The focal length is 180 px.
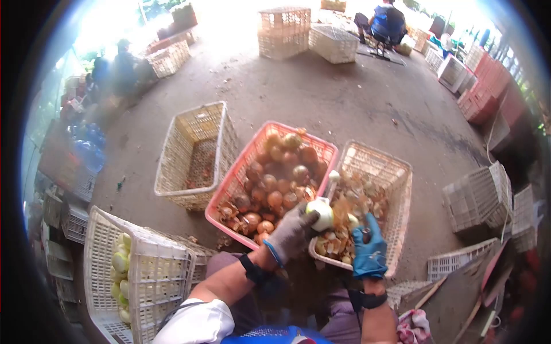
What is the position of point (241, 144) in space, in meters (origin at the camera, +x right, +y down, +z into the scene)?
(-0.308, -0.210, 1.065)

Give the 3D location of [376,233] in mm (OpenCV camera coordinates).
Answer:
(191, 124, 347)

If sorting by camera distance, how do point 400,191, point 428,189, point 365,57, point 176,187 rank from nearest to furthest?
1. point 400,191
2. point 176,187
3. point 428,189
4. point 365,57

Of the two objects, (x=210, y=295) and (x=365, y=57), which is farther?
(x=365, y=57)

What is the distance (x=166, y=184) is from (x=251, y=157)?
0.457 metres

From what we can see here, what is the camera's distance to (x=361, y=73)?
4.710 feet

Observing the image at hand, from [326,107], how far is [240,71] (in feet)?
2.968

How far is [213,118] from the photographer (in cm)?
90.4

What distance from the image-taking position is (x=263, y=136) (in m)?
0.784

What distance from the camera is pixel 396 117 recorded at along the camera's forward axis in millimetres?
1189

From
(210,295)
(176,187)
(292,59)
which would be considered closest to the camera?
(210,295)

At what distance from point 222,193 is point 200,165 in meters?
0.450

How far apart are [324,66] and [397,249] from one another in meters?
1.618

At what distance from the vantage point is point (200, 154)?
1.002m

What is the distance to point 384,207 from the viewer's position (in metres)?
0.802

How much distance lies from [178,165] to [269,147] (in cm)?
54.3

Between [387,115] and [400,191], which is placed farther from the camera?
[387,115]

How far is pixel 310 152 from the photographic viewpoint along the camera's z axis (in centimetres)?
75.1

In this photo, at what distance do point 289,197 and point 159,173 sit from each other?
63.2 cm

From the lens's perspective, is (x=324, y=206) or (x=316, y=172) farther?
(x=316, y=172)

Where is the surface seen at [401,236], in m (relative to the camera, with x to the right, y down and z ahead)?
(0.430, 0.231, 0.561)

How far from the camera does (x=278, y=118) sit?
1132mm

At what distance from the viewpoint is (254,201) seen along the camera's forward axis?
2.491 feet
